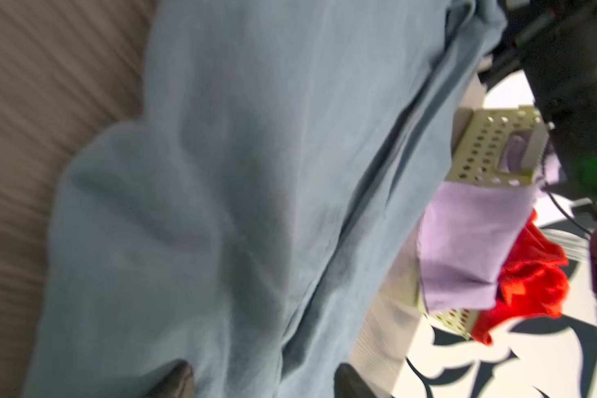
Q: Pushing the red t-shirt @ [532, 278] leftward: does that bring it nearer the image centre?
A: Yes
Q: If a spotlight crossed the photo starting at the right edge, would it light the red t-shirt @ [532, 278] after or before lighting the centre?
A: Before
